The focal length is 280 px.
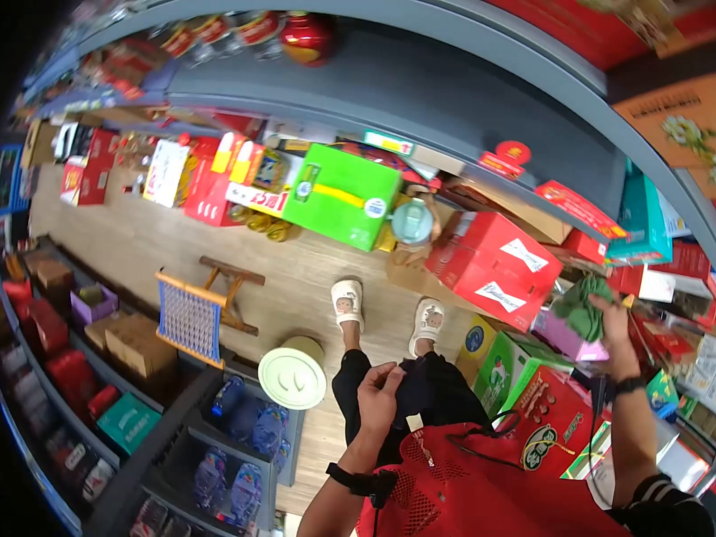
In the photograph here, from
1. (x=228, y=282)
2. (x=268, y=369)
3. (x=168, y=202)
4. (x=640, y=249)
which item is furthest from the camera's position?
(x=228, y=282)

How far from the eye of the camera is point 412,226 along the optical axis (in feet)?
1.883

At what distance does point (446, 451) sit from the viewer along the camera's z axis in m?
0.347

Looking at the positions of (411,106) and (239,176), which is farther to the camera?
(239,176)

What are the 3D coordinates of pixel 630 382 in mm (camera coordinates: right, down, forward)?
(408, 180, 238)

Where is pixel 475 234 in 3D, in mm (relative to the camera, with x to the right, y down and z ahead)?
(236, -70, 519)

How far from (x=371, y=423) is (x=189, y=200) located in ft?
2.866

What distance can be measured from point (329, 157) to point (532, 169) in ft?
1.363

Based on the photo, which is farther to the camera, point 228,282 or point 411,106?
point 228,282

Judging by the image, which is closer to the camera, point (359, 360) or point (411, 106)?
point (411, 106)

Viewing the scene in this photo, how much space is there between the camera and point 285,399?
89.7 centimetres

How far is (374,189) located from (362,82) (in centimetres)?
21.5

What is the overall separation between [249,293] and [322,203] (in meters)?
0.683

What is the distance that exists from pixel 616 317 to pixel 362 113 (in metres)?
0.575

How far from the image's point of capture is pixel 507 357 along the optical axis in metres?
0.722

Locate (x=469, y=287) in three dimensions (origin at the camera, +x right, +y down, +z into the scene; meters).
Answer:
(0.210, 0.036, 0.494)

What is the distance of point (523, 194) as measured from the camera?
0.496 meters

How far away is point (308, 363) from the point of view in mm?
874

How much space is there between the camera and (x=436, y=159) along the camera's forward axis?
1.582 ft

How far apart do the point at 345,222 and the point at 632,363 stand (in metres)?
0.589

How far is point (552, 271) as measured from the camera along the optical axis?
0.482 metres

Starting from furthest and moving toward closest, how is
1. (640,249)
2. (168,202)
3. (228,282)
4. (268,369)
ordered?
1. (228,282)
2. (268,369)
3. (168,202)
4. (640,249)

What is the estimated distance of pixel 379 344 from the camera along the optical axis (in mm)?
1083
